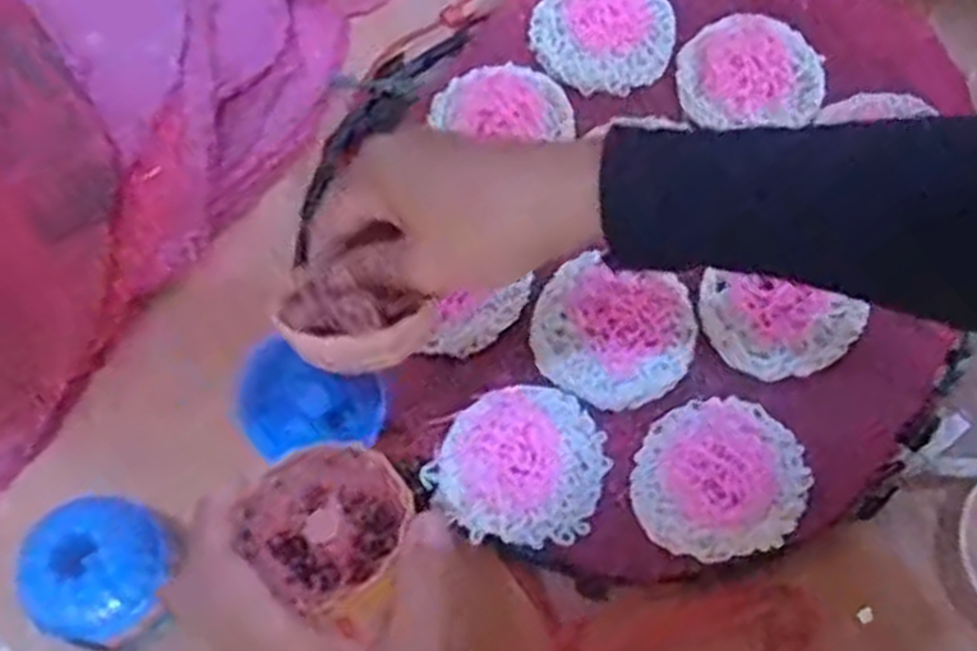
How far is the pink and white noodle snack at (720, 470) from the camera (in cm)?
44.7
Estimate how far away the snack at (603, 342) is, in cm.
48.1
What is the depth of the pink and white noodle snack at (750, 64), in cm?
54.4
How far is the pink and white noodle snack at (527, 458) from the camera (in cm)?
45.7
